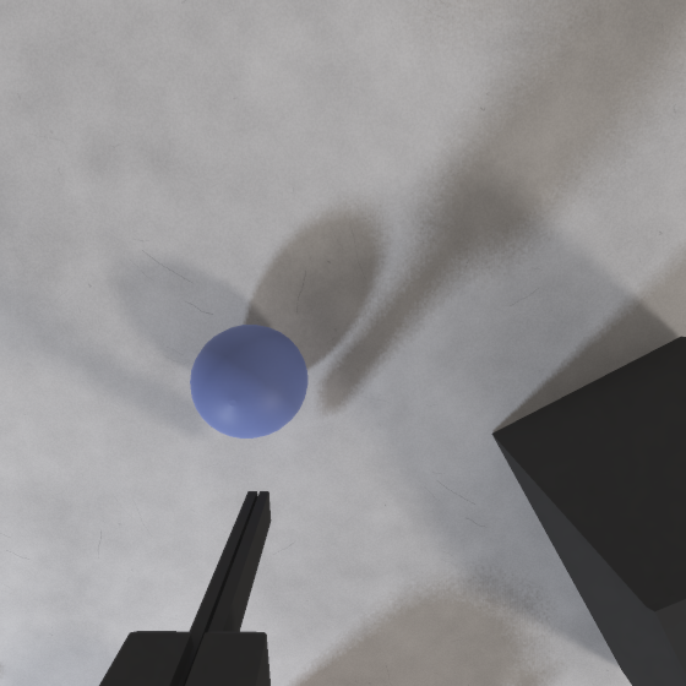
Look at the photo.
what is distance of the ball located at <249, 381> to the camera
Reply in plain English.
It's 96 mm away.
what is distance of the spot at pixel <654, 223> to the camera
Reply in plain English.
It's 121 mm away.
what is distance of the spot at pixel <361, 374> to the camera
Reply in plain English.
It's 135 mm away.
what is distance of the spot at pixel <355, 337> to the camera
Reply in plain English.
It's 132 mm away.
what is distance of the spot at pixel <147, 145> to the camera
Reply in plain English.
It's 117 mm away.
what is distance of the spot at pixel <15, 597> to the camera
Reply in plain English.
It's 163 mm away.
